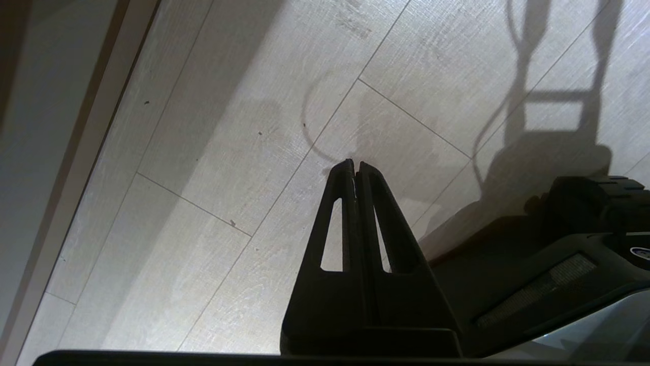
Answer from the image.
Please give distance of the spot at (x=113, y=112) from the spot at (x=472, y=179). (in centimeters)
The 3D distance between the spot at (x=113, y=112) and the spot at (x=472, y=179) comes to 51.2 centimeters.
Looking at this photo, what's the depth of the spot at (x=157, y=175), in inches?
The range from the camera to the spot at (x=157, y=175) is 19.1 inches.
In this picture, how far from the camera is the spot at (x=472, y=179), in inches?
The spot at (x=472, y=179) has a depth from the camera of 18.8 inches.
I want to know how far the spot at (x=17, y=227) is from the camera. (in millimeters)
The depth of the spot at (x=17, y=227) is 461 millimeters.
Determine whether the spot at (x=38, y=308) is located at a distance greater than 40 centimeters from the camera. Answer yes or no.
Yes
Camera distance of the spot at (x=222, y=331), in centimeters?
The camera is separated from the spot at (x=222, y=331) by 60.2 centimeters.
